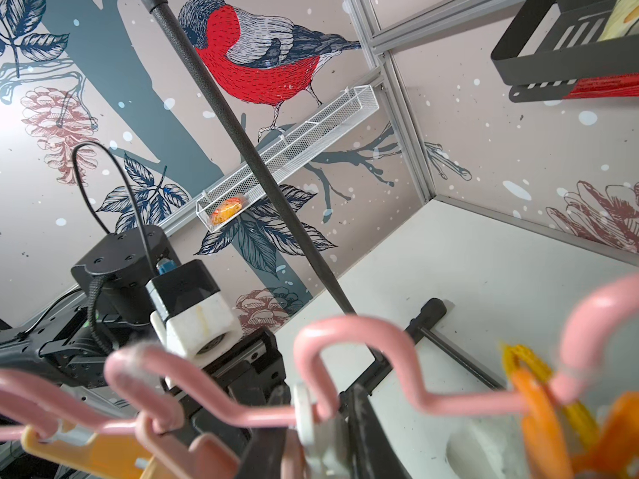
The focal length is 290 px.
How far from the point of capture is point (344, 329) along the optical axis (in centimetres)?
6.9

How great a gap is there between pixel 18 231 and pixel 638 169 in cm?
107.7

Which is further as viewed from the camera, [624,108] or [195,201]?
[195,201]

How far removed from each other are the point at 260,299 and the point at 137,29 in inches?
24.36

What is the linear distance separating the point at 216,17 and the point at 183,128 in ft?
0.71

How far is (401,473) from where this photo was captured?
0.06 metres

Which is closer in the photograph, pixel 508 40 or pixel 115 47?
pixel 508 40

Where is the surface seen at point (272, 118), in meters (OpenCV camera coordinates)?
(-0.111, -0.264, 0.672)

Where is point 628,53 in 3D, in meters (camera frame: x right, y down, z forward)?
(0.247, -0.139, 0.233)

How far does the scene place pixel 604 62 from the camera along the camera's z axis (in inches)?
9.82

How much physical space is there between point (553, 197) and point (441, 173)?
11.00 inches

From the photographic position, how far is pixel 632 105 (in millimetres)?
400

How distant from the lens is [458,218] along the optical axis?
0.73m

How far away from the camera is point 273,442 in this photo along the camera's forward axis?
7.2 cm

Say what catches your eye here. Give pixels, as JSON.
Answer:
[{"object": "pink hanger", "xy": [347, 335]}]

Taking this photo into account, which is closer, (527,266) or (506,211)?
(527,266)

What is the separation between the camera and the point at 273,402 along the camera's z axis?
9.4cm

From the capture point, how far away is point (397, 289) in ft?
2.19
